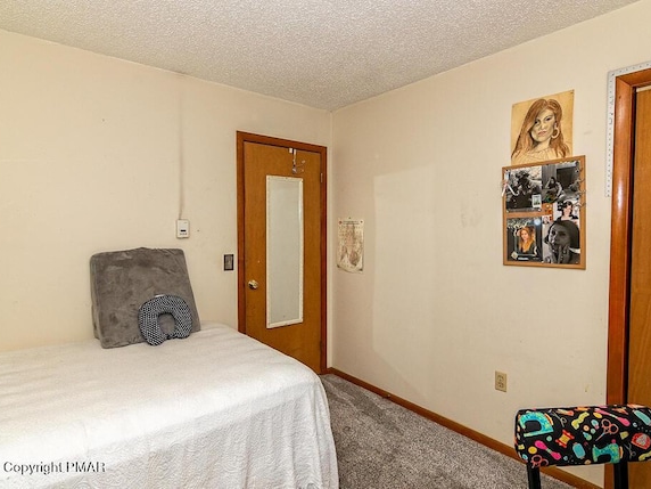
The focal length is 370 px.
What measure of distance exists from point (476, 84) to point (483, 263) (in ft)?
3.76

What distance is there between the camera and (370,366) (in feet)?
10.3

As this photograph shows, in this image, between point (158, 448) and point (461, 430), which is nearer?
point (158, 448)

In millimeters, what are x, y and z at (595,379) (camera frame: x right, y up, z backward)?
(1402, -697, -1936)

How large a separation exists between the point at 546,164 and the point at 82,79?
275 cm

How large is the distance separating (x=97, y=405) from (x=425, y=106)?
260 centimetres

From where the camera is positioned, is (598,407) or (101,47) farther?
(101,47)

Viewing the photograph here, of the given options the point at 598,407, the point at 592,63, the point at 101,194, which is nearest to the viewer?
the point at 598,407

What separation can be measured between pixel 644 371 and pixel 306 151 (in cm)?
266

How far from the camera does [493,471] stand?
210 cm

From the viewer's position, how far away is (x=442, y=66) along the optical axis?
2.47 m

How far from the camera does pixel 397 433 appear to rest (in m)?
2.46

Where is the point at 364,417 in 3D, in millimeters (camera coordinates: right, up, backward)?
(282, -1250, -2669)

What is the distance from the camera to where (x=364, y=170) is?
3146 millimetres

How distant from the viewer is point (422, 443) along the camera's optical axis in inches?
92.7

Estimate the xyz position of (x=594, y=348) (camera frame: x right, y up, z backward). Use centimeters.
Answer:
(140, -54, -194)

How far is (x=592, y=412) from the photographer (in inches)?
44.3

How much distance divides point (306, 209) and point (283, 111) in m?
0.85

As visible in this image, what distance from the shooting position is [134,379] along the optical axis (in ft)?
5.35

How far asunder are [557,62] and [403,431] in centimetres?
242

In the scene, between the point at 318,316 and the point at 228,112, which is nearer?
the point at 228,112

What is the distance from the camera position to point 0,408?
1.35 meters

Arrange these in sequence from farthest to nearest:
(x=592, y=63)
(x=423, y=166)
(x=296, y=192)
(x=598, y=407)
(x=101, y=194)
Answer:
1. (x=296, y=192)
2. (x=423, y=166)
3. (x=101, y=194)
4. (x=592, y=63)
5. (x=598, y=407)
